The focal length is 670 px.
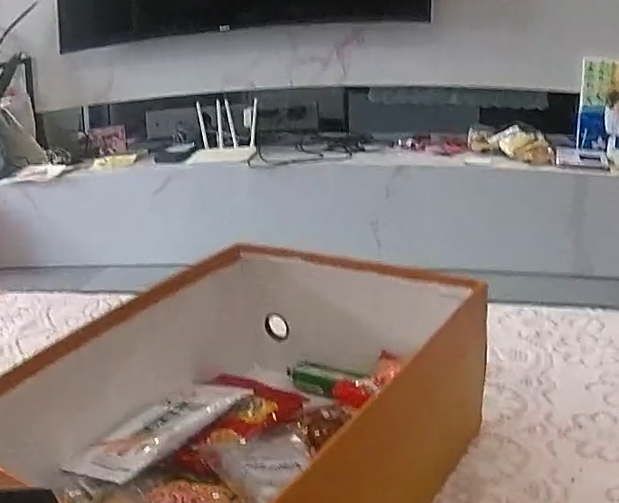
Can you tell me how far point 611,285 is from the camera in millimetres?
1743

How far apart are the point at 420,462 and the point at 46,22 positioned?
229.9cm

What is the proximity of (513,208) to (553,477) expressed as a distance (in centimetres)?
146.0

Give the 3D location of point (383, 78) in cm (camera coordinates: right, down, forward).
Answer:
(20.9, -53.1, 203.2)

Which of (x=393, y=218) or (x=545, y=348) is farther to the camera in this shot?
(x=393, y=218)

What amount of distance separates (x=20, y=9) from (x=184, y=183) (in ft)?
3.308

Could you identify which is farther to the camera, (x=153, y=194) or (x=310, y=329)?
(x=153, y=194)

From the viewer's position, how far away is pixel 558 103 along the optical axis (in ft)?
6.369

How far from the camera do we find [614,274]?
1778 mm

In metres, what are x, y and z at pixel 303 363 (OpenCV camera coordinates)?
(-0.006, 0.092, 0.559)

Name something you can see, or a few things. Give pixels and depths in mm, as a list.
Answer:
- box (370,473): 323 mm
- TV console (379,210): 1893 mm
- snacks (220,436): 445 mm

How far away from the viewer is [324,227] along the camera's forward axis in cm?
194.7

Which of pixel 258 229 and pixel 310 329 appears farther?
pixel 258 229

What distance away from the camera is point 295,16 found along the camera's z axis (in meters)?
1.930

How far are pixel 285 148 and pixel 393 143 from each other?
1.077ft

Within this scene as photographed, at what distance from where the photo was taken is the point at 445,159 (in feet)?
6.205

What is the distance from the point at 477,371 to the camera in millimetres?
449

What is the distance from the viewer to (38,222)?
85.18 inches
